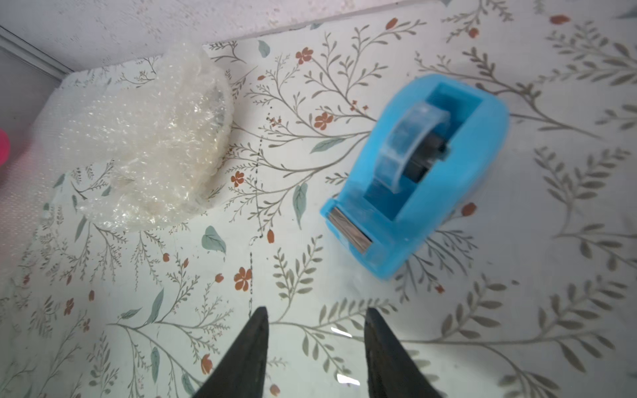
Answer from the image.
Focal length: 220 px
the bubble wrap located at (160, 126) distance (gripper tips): 7.6 in
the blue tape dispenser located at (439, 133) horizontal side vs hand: right
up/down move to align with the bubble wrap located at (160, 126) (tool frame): up by 2.0 in
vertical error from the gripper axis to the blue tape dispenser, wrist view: up by 2.5 in
